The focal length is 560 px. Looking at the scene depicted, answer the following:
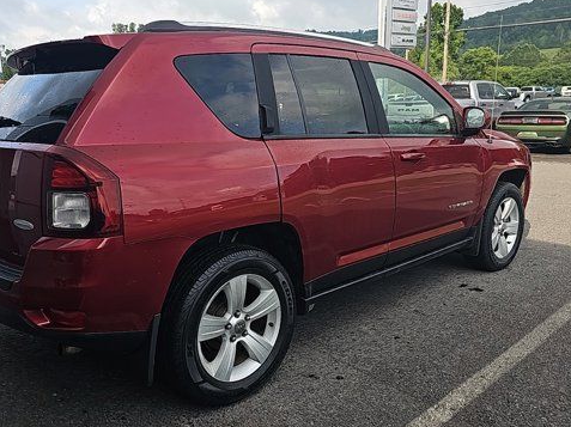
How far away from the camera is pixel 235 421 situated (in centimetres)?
258

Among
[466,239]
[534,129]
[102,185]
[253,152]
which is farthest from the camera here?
[534,129]

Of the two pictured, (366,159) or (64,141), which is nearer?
(64,141)

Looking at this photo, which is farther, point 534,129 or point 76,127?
point 534,129

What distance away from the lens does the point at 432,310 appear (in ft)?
13.1

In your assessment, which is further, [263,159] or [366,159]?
[366,159]

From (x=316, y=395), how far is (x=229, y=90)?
159 cm

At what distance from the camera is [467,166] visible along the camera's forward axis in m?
4.27

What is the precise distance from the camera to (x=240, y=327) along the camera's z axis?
2.75m

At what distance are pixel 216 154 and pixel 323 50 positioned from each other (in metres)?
1.21

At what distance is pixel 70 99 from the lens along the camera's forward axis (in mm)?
2437

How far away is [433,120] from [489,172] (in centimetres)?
82

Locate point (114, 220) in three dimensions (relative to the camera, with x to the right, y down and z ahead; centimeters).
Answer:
(-68, 3, 218)

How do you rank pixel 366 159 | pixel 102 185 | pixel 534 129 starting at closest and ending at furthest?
1. pixel 102 185
2. pixel 366 159
3. pixel 534 129

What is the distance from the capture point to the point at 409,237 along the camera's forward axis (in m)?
3.84

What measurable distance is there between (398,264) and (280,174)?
1.38 m

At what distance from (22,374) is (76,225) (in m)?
1.27

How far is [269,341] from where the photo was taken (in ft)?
9.48

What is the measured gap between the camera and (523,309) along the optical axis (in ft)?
13.3

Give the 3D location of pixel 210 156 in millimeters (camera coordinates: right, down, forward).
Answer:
(-344, -261, 2523)

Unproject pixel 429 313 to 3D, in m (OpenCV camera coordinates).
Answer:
(0.99, 0.70, 3.94)

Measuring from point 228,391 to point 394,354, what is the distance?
1.09 m

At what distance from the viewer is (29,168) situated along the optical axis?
2.27m
